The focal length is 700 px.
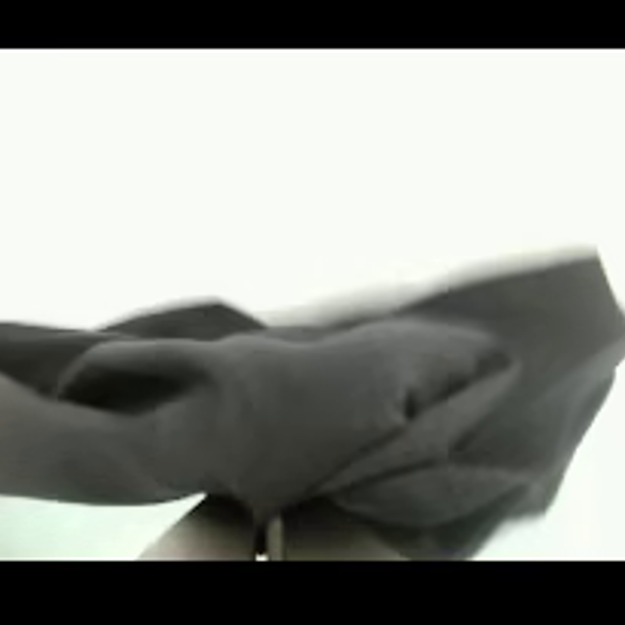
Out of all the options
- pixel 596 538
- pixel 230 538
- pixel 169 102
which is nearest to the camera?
pixel 230 538

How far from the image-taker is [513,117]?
0.39 m

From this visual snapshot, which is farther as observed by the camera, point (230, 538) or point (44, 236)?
point (44, 236)

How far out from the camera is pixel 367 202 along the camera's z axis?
40.6 cm

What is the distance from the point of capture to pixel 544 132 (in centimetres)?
38.6

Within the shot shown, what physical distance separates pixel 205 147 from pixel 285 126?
0.06 metres

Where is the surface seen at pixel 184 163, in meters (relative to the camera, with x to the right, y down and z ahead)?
(-0.084, -0.098, 0.460)

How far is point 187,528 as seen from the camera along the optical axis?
0.14 metres

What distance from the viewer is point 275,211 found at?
42.7cm

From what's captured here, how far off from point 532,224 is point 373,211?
8.4 centimetres

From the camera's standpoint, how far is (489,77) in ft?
1.30

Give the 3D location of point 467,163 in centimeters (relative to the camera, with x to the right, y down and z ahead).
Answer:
(8.5, -8.2, 39.5)

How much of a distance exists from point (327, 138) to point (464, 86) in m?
0.08

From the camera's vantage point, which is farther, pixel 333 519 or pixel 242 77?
pixel 242 77

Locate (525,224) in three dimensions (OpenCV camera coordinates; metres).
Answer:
(0.111, -0.046, 0.380)

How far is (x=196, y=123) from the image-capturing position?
0.46 m

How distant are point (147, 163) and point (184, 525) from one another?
370 millimetres

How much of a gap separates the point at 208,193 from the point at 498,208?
0.18 meters

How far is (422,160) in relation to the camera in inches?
15.83

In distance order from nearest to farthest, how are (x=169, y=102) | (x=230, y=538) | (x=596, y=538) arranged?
(x=230, y=538), (x=596, y=538), (x=169, y=102)

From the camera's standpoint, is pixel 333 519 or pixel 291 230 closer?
pixel 333 519

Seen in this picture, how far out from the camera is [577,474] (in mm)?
347

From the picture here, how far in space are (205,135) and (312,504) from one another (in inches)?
13.71
